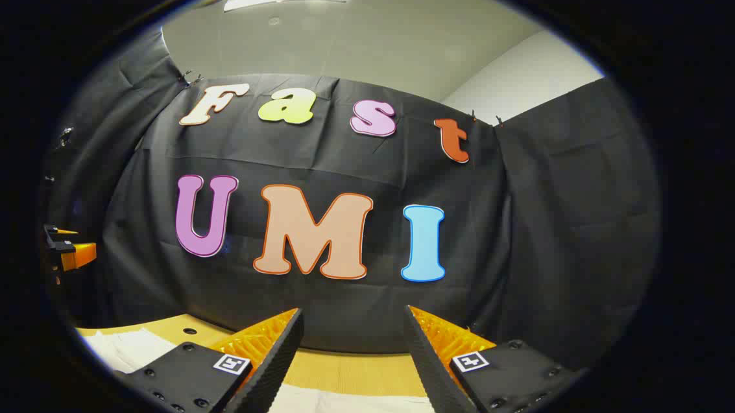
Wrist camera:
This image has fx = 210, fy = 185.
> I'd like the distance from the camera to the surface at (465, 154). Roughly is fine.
0.86 m
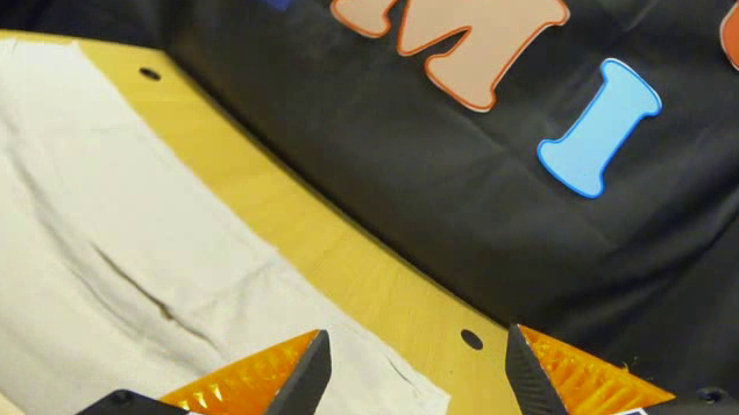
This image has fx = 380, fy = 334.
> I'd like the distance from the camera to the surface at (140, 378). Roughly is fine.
0.23 m
